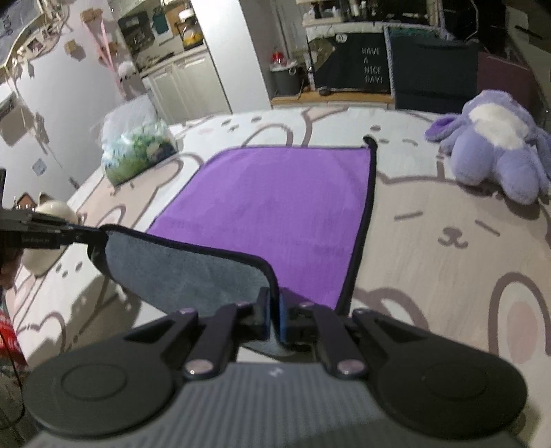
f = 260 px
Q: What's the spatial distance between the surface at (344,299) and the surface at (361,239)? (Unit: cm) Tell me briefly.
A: Around 7.0 centimetres, point to point.
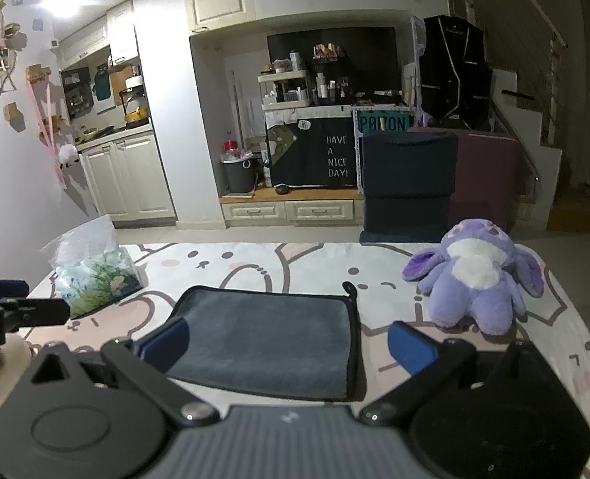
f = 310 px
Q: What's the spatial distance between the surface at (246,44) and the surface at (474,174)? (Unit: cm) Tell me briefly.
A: Around 188.2 centimetres, point to point.
